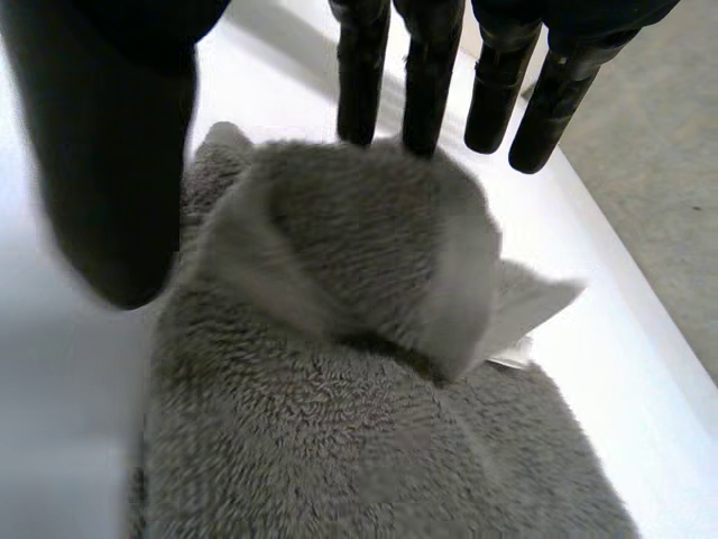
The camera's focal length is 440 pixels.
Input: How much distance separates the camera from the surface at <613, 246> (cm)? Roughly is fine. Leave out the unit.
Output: 61
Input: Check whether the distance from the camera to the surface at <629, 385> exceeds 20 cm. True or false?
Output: True
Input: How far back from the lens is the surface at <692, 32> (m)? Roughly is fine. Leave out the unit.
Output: 0.64
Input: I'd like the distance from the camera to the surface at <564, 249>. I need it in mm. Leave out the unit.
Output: 498
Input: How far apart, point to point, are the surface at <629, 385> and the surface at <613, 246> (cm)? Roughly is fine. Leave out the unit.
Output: 28
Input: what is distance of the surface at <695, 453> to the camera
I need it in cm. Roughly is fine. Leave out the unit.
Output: 40
